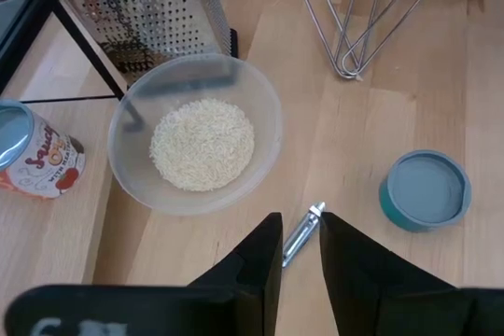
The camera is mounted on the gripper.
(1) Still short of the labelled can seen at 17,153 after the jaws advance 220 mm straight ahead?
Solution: No.
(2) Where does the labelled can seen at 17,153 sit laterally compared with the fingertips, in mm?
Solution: 190 mm left.
